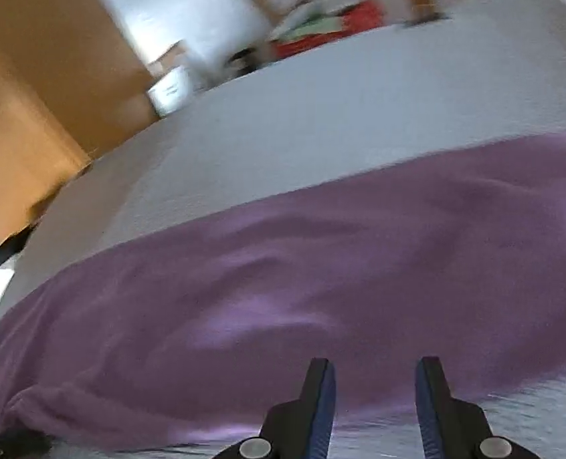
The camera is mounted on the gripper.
[request] Which one is deeper in the image, point <558, 167> or point <298, 230>?
[reply] Point <298, 230>
[request] How far apart, point to point, are point <482, 61> and point <298, 230>?
[reply] 0.207m
[request] What is the true 3D distance from point <225, 55> to point <35, 206>?
[reply] 0.839m
[request] Does point <219, 105> appear deeper in the image than point <225, 55>? Answer yes or no.
[reply] No
[request] Distance of point <482, 61> from the lens?
[reply] 0.289m
[request] Could you tell me how far apart point <219, 105> and point <561, 341> really are?
[reply] 0.465m
